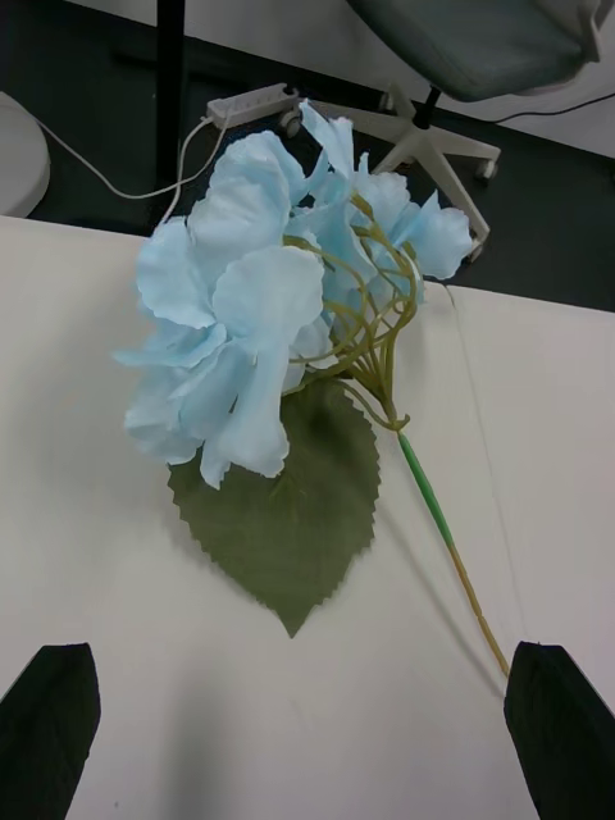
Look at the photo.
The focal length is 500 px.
Quick one: the power strip narrower than 2 in? Return a boolean. false
Tell me the move, in the camera's own directions (left/right, up/down, forward/back), that brings the broad dark green leaf @ (x=294, y=542) to where the power strip @ (x=250, y=106) is. 5.9 in to the left, 35.7 in up, 48.3 in forward
